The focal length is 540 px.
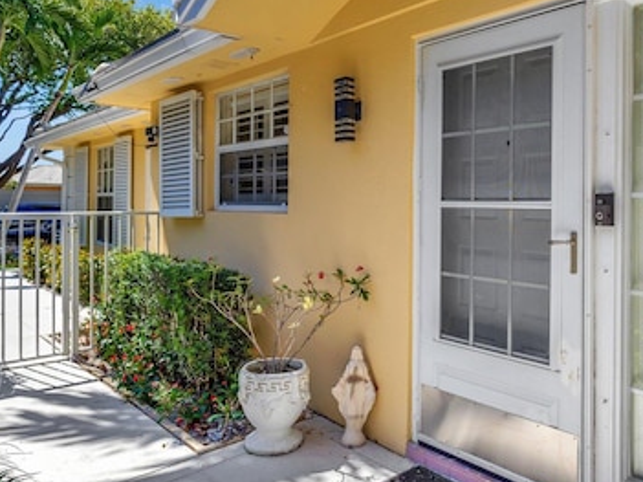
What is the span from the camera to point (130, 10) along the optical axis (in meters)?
21.1

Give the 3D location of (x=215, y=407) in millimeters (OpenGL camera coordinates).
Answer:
(-877, -1430, -4968)

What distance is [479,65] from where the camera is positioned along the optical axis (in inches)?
134

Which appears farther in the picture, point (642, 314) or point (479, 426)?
point (479, 426)

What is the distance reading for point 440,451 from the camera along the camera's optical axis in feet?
12.3

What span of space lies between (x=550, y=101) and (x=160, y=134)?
559cm

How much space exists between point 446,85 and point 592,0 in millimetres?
1106

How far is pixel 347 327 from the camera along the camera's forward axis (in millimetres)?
4538

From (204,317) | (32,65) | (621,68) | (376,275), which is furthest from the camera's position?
(32,65)

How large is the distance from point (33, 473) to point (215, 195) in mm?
3334

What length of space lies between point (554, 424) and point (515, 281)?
0.85 m

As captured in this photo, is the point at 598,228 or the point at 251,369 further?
the point at 251,369

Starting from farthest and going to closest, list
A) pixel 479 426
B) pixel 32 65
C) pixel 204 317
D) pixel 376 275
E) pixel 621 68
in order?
1. pixel 32 65
2. pixel 204 317
3. pixel 376 275
4. pixel 479 426
5. pixel 621 68

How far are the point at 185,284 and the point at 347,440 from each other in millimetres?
1992

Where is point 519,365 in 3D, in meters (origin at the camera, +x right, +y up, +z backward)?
(1.21, -0.76, -3.21)

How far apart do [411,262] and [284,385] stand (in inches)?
50.3

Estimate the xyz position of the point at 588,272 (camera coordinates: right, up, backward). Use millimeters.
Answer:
(1460, -172, -2788)

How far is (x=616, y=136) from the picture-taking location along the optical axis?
2661 mm

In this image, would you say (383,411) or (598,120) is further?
(383,411)

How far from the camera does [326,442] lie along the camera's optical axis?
4.35 meters

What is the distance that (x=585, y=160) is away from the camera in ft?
9.07

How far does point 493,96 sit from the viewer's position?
3.32m

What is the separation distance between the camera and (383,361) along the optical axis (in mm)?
4147
